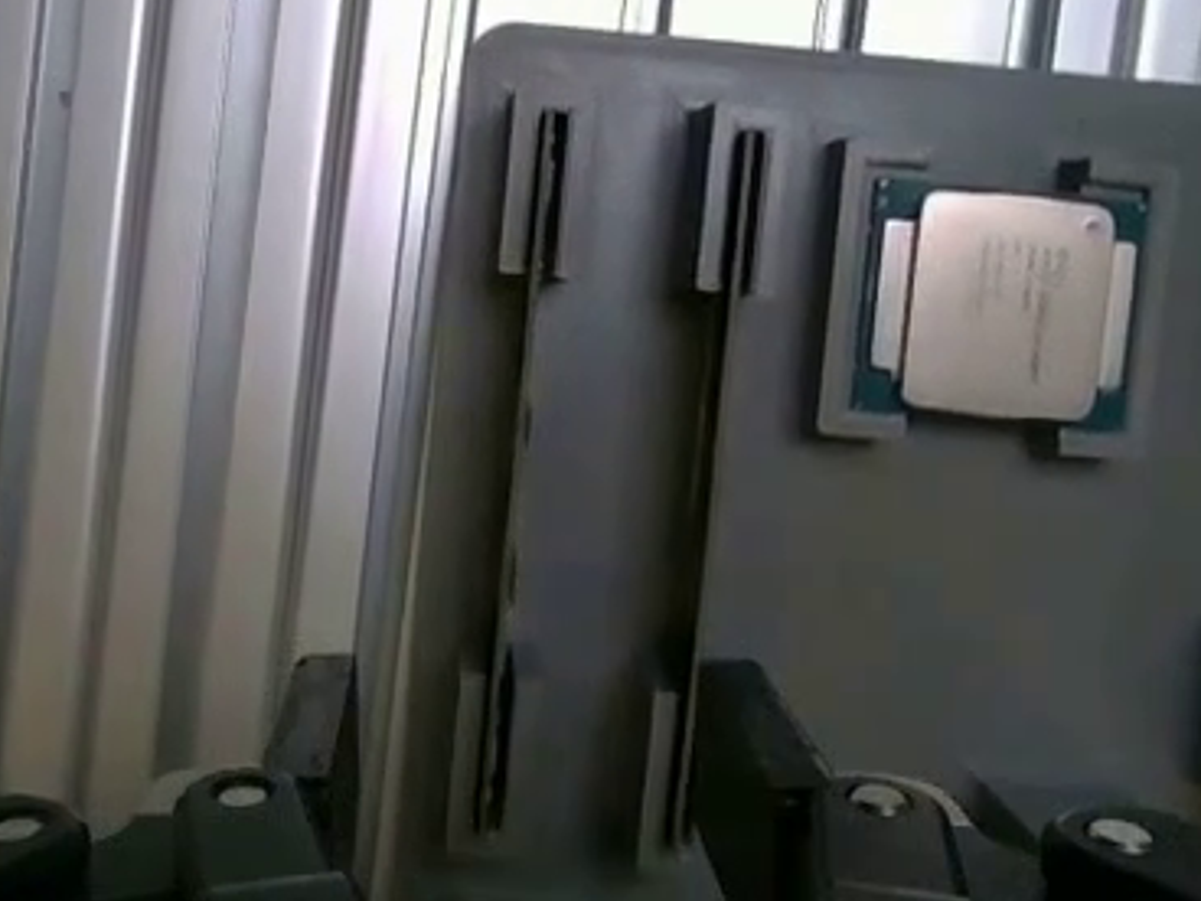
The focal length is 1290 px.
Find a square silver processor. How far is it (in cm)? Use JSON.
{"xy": [1013, 269], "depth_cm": 24.2}
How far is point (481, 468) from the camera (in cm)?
26.0
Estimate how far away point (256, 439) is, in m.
0.267
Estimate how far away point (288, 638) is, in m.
0.269
